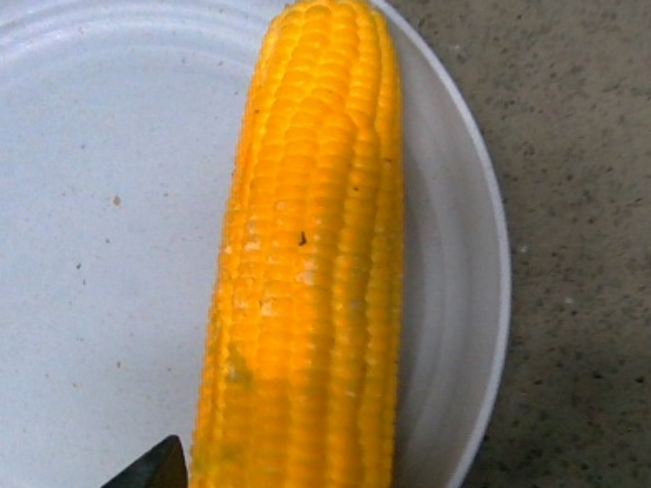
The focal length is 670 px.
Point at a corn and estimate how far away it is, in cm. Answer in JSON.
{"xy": [293, 447], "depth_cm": 14.5}
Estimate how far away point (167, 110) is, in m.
0.208
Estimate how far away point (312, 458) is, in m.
0.145
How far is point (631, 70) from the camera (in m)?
0.220
